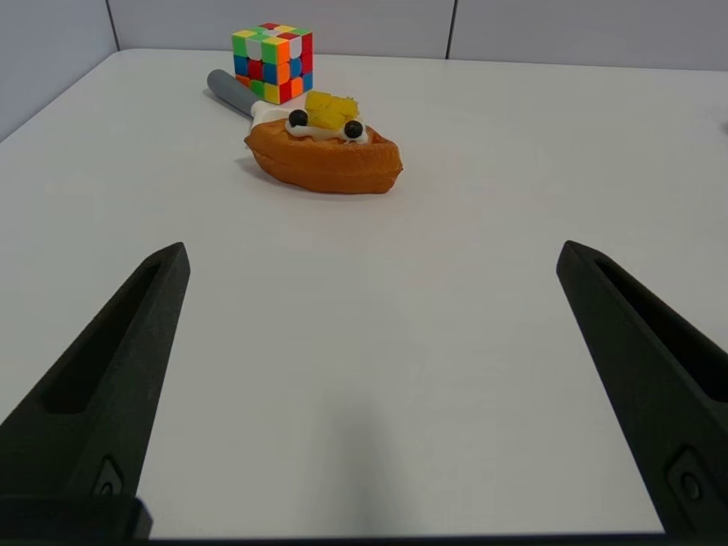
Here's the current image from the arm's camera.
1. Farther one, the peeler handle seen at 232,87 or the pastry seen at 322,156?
The more distant is the peeler handle.
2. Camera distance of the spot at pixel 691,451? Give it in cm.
Depth: 7.8 centimeters.
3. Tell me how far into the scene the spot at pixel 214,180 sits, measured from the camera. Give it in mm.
I'd say 360 millimeters.
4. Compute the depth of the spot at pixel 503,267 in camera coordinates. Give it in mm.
The camera is 298 millimeters from the spot at pixel 503,267.
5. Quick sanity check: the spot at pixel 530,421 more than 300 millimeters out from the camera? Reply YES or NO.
NO
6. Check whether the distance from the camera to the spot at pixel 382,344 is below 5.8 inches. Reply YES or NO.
NO
